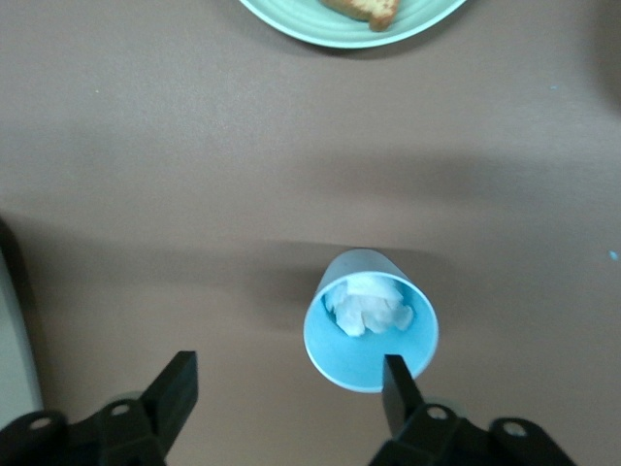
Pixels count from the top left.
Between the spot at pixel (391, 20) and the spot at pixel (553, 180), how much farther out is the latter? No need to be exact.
4 cm.
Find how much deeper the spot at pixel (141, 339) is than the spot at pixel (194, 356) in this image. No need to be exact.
17 cm.
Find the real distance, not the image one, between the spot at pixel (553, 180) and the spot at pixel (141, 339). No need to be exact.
35 cm.
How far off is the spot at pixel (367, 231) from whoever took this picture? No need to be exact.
29 cm.
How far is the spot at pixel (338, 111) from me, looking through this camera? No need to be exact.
27 cm.
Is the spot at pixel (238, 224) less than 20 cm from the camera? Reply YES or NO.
NO.
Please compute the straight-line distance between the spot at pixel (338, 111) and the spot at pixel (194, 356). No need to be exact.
19 cm.
